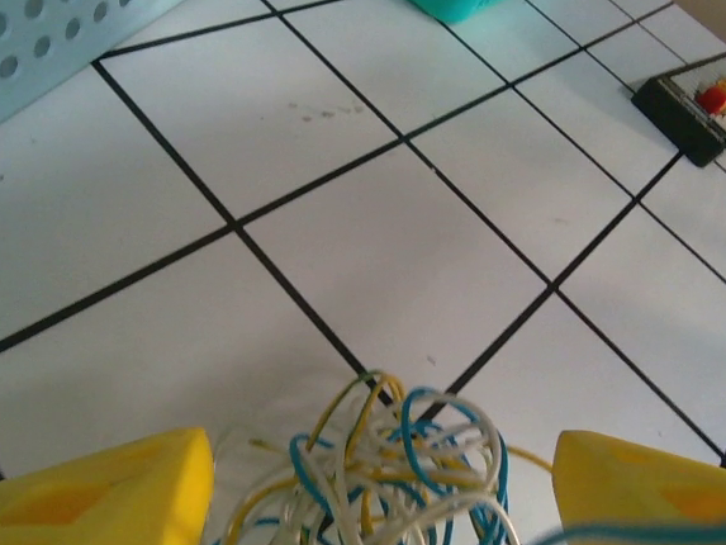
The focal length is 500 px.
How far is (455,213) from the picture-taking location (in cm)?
23.1

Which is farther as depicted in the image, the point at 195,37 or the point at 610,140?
the point at 610,140

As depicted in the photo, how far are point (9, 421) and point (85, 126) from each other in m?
0.112

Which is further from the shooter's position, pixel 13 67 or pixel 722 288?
pixel 722 288

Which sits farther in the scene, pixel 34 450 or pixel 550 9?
pixel 550 9

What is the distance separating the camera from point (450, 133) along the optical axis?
25.9cm

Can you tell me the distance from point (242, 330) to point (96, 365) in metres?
0.045

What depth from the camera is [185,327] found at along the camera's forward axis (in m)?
0.166

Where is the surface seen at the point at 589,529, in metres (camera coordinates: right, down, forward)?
(0.037, 0.041, 0.079)

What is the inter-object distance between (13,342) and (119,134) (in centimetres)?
8.9

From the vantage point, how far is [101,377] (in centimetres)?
15.1

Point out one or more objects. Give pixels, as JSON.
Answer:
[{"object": "cables", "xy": [389, 486]}]

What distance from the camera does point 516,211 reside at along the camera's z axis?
0.801 feet

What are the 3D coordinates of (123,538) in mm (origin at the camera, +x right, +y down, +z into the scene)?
(-31, 34, 65)

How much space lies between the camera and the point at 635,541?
6.6 cm

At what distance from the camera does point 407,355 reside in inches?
7.30

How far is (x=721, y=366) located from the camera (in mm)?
232

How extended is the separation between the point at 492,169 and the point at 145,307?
0.176m
